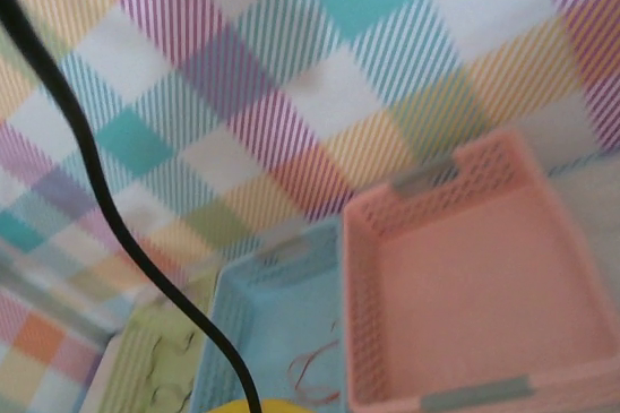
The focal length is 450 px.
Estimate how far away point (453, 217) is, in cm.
55.5
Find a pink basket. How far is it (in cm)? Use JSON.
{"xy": [482, 317], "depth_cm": 45.2}
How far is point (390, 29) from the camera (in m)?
0.446
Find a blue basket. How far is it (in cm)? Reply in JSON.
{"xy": [276, 302], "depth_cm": 67.6}
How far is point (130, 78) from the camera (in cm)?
53.6
